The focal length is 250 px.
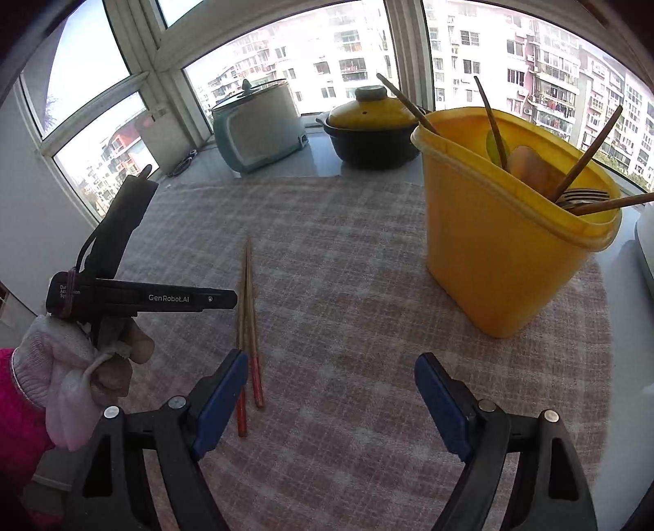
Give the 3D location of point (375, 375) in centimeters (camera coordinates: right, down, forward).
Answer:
(3.7, 7.2, 18.7)

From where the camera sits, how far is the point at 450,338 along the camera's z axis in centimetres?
18.9

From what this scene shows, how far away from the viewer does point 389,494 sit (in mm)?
130

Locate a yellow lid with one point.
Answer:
(373, 116)

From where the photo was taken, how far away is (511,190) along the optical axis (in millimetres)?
83

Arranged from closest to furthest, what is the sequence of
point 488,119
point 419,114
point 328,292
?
point 419,114, point 488,119, point 328,292

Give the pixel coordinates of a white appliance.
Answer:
(646, 245)

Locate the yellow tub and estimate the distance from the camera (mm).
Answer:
(499, 253), 119 mm

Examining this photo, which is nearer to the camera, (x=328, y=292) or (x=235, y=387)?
(x=235, y=387)

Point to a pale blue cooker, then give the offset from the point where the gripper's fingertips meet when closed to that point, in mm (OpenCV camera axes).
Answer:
(258, 127), offset (-129, -318, 244)

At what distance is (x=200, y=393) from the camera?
7.4cm

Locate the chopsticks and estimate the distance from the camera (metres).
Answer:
(247, 294), 0.261 metres

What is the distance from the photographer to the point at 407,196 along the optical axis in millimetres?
298

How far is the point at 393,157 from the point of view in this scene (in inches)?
12.69

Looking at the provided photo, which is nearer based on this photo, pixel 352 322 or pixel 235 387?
pixel 235 387

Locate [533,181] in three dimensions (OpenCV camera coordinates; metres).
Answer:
(0.160, -0.081, 0.136)

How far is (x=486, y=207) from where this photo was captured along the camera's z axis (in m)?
0.11

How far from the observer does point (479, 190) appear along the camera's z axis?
0.343 ft

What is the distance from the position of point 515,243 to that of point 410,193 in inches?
8.76

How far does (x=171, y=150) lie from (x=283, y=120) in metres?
0.49

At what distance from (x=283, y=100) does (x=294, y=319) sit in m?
0.40

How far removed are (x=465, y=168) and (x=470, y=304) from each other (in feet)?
0.38
